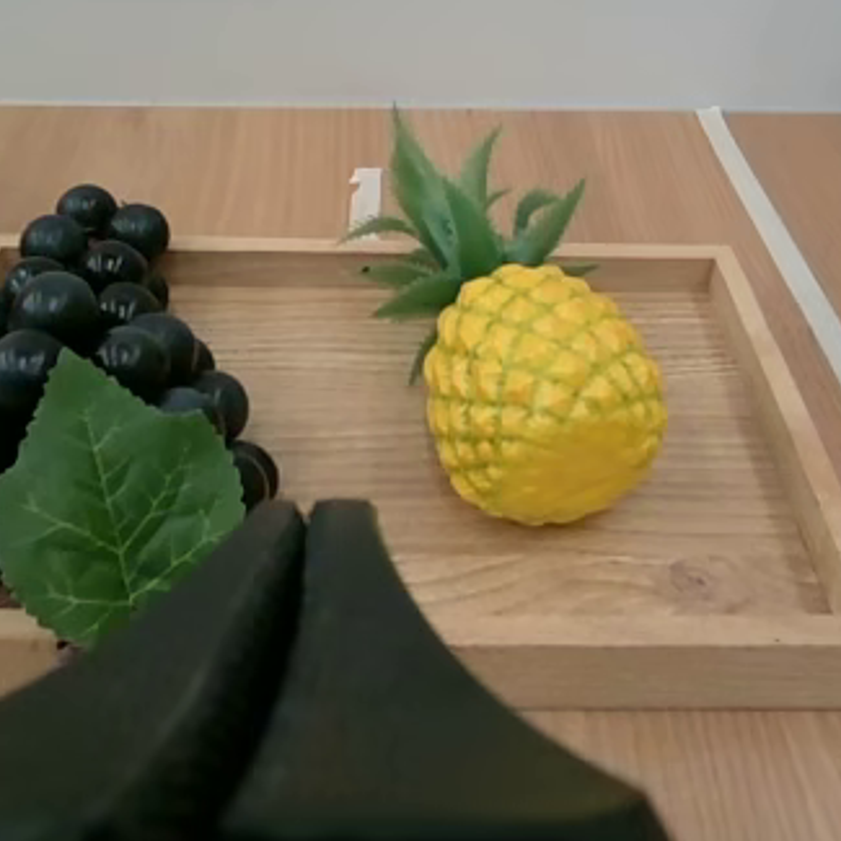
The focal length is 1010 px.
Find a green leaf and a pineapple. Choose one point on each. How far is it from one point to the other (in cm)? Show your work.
Green leaf: at (112, 503), depth ≈ 21.9 cm
Pineapple: at (547, 397), depth ≈ 23.4 cm
Difference across the image ≈ 9.9 cm
Depth difference = 23.4 - 21.9 = 1.5 cm
Distance = √(difference across the image² + depth difference²) = √(9.9² + 1.5²) = 10.0 cm
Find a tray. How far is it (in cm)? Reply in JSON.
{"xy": [808, 498], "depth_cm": 26.4}
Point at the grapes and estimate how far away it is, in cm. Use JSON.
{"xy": [71, 324], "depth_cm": 24.9}
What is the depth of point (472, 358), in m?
0.248
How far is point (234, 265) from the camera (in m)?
0.346
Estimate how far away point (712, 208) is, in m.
0.418
